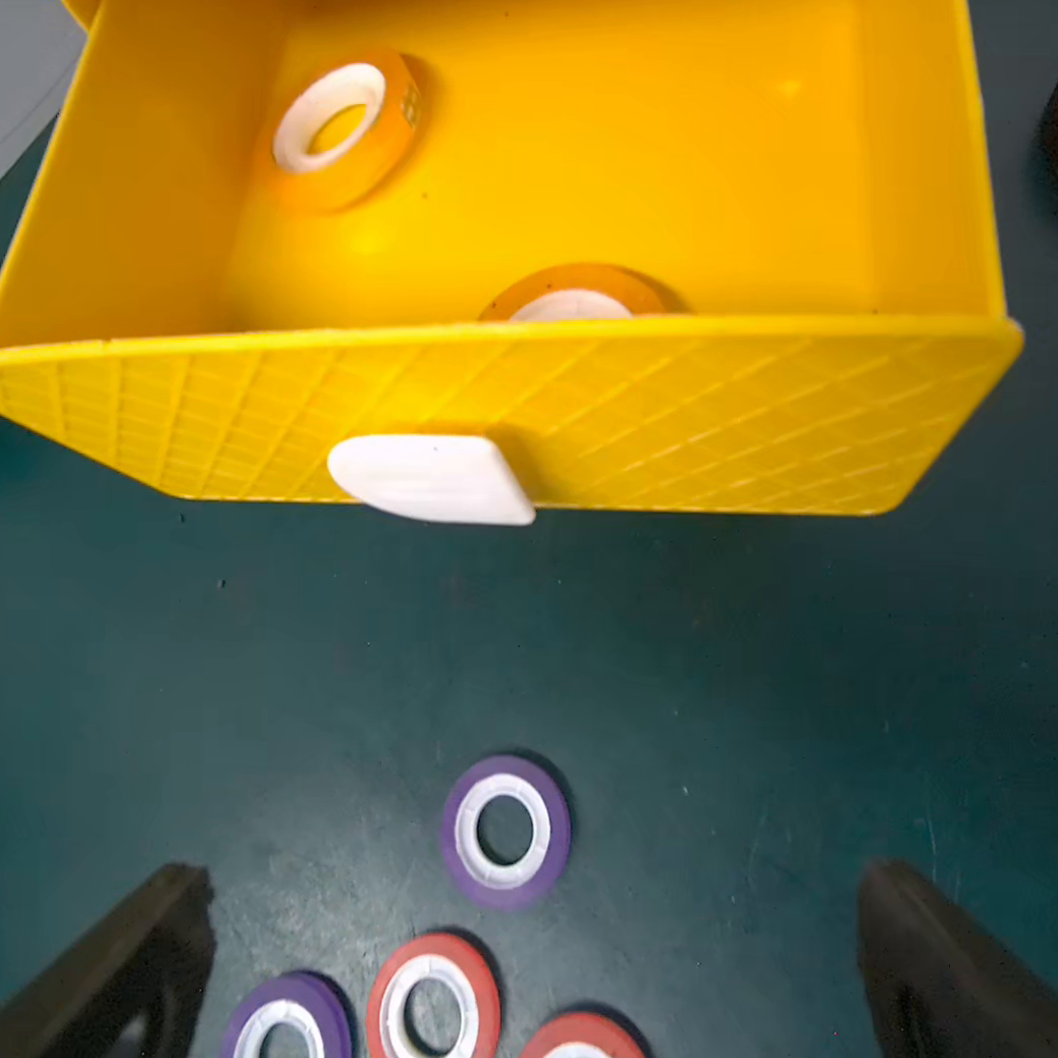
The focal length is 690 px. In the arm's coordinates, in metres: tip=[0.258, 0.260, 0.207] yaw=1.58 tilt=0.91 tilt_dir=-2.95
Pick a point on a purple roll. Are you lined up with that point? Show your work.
Purple roll: at (499, 886)
Spot straight below the gripper: (632, 885)
Error right in the image ~ -0.052 m
Error up in the image ~ -0.001 m
Image right, in the arm's axes = (cos(yaw), sin(yaw)) = (cos(1.58), sin(1.58)) = (-0.009, 1.000)
Image up, in the arm's axes = (-sin(yaw), cos(yaw)) = (-1.000, -0.009)
Move = error right * image right + error up * image up = -0.052 * (-0.009, 1.000) + (-0.001) * (-1.000, -0.009) = (0.001, -0.052) m
Goal = tip + move = (0.258, 0.260) + (0.001, -0.052) = (0.259, 0.208) m
Distance to move = sqrt(0.001**2 + (-0.052)**2) = 0.052 m
Lined up (within 0.02 m)? 0.052 >= 0.02, so no
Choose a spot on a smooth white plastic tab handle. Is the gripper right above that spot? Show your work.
Smooth white plastic tab handle: at (438, 478)
Spot straight below the gripper: (632, 885)
Error right in the image ~ -0.017 m
Error up in the image ~ 0.065 m
Image right, in the arm's axes = (cos(yaw), sin(yaw)) = (cos(1.58), sin(1.58)) = (-0.009, 1.000)
Image up, in the arm's axes = (-sin(yaw), cos(yaw)) = (-1.000, -0.009)
Move = error right * image right + error up * image up = -0.017 * (-0.009, 1.000) + 0.065 * (-1.000, -0.009) = (-0.065, -0.018) m
Goal = tip + move = (0.258, 0.260) + (-0.065, -0.018) = (0.193, 0.242) m
Distance to move = sqrt((-0.065)**2 + (-0.018)**2) = 0.067 m
Lined up (within 0.02 m)? 0.067 >= 0.02, so no
